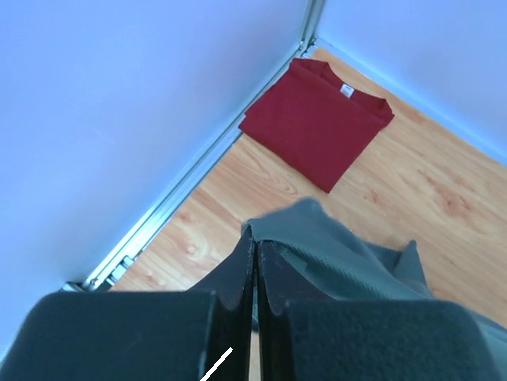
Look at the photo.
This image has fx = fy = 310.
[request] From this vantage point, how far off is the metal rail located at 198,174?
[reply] I'd estimate 60.2 cm.
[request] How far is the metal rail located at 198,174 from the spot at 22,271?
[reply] Roughly 31.1 cm.
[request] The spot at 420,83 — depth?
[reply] Estimated at 66.3 cm.
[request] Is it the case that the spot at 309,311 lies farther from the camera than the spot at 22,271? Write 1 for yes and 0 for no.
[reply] 0
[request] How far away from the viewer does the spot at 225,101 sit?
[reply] I'd estimate 59.5 cm.
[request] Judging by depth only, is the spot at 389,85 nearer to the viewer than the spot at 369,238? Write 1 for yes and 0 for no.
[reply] 0
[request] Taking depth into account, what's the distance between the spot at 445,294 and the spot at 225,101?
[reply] ~55.0 cm
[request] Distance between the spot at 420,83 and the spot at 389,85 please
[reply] Around 6.5 cm.
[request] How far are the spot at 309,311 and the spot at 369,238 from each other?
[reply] That's roughly 59.8 cm.
